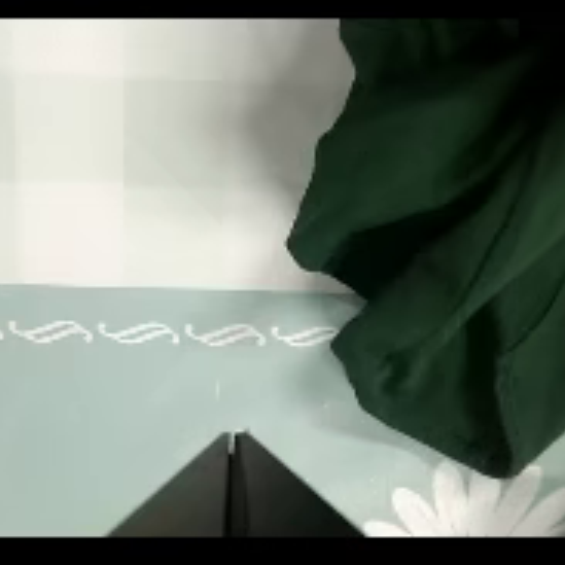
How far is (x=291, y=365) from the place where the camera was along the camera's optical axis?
308 millimetres

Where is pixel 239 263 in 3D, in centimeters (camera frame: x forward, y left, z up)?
(29.6, 1.8, 0.8)

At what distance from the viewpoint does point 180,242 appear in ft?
0.953

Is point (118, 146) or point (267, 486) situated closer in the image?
point (267, 486)

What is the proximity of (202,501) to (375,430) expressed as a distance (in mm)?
186

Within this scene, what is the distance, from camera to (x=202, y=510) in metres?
0.139

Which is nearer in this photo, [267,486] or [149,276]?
[267,486]

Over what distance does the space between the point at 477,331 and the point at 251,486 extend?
0.169 meters

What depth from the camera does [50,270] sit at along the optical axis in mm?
284

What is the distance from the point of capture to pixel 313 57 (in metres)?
0.284

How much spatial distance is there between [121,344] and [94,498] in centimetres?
7.3

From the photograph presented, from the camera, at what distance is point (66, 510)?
1.003ft

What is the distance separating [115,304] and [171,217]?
4.3cm

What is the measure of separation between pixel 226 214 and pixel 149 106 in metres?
0.052

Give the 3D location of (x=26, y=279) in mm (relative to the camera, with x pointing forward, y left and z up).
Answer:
(283, 105, 1)

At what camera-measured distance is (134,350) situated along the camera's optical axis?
29.6 cm

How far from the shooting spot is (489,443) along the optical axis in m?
0.312

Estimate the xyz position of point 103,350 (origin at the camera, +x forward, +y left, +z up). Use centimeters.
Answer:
(29.4, 7.6, -2.9)

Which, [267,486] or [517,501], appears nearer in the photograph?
[267,486]

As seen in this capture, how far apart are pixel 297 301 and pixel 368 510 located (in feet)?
0.349

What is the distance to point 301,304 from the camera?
0.994 ft
